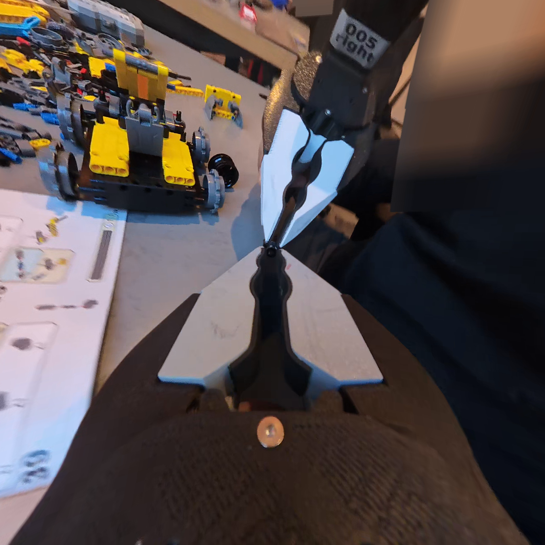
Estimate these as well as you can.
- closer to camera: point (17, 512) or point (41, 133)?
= point (17, 512)
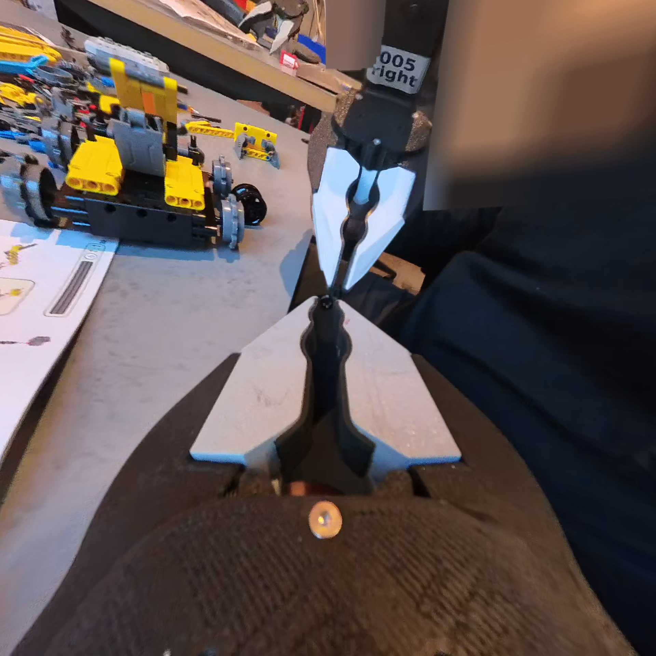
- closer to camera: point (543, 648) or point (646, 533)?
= point (543, 648)
